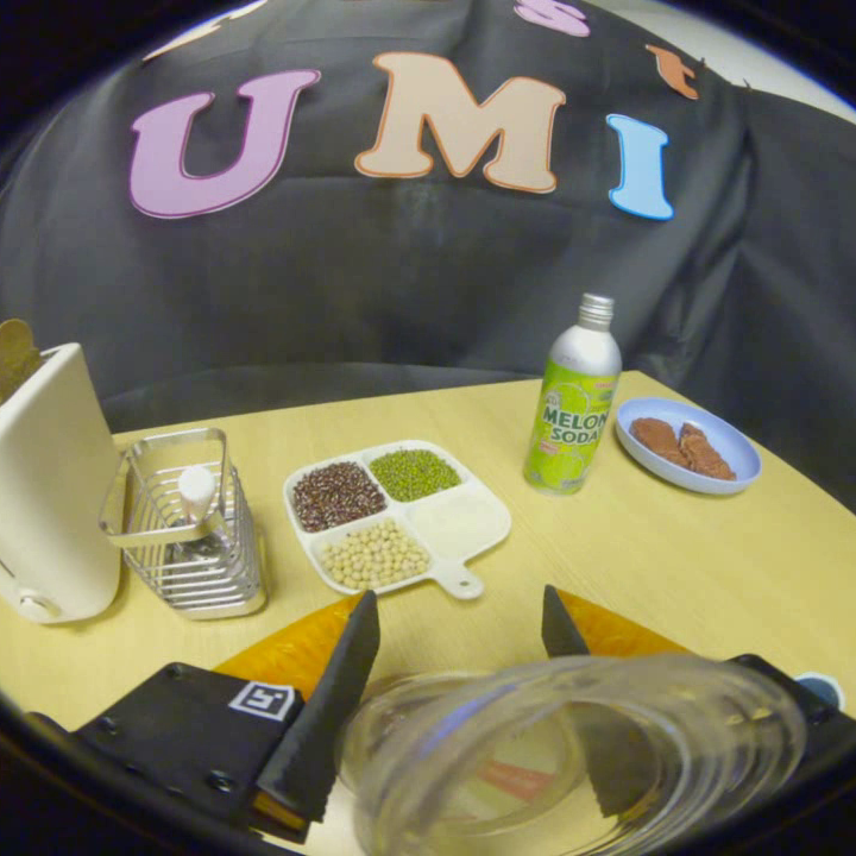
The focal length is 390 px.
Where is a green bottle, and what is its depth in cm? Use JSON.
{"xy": [581, 372], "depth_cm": 26.8}
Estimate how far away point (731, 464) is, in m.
0.395
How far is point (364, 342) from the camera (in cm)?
57.0
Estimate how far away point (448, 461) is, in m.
0.345
